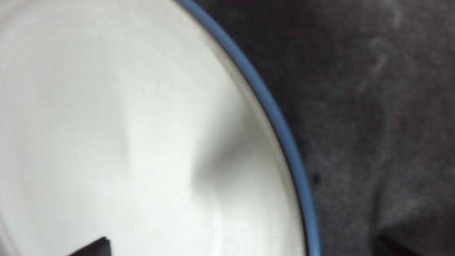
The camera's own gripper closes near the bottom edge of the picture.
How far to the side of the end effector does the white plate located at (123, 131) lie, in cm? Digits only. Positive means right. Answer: -5.1
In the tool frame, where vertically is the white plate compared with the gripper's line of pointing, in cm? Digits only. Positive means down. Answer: -2.7
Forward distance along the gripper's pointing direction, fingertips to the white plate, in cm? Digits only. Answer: 4.5
